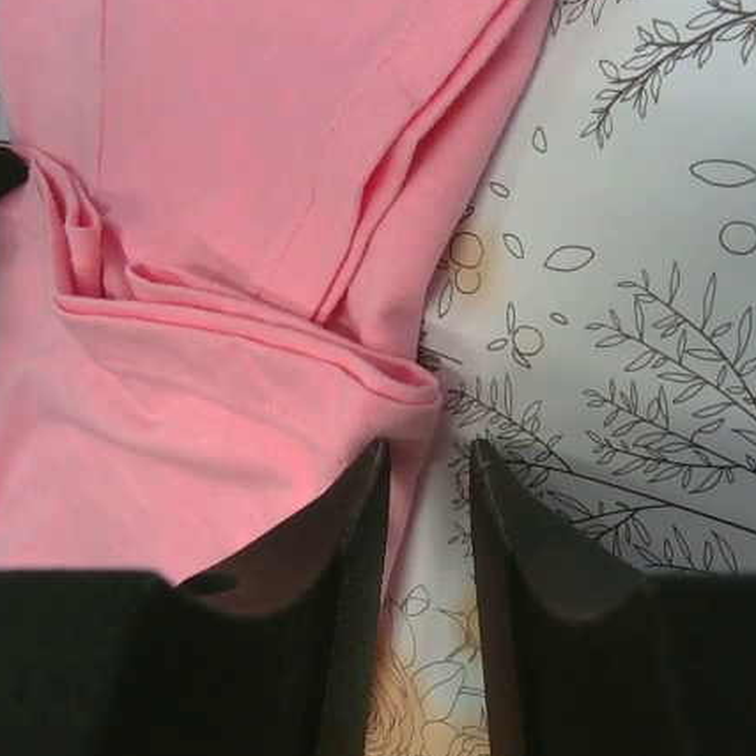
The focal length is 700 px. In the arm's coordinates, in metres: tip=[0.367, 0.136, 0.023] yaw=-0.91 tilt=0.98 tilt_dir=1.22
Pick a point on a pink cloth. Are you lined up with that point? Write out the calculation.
Pink cloth: pixel (254, 119)
Where the gripper would land if it went straight down: (431, 453)
Gap right in the image ≈ -0.057 m
Gap up in the image ≈ 0.080 m
Image right, in the arm's axes = (cos(yaw), sin(yaw)) = (cos(-0.91), sin(-0.91)) = (0.614, -0.790)
Image up, in the arm's axes = (-sin(yaw), cos(yaw)) = (0.790, 0.614)
Move = gap right · image right + gap up · image up = -0.057 · (0.614, -0.790) + 0.080 · (0.790, 0.614) = (0.028, 0.094) m
New position = tip + move = (0.367, 0.136) + (0.028, 0.094) = (0.395, 0.230) m
Distance to move = √(0.028² + 0.094²) = 0.098 m
Lined up (within 0.02 m)? 0.098 ≥ 0.02, so no
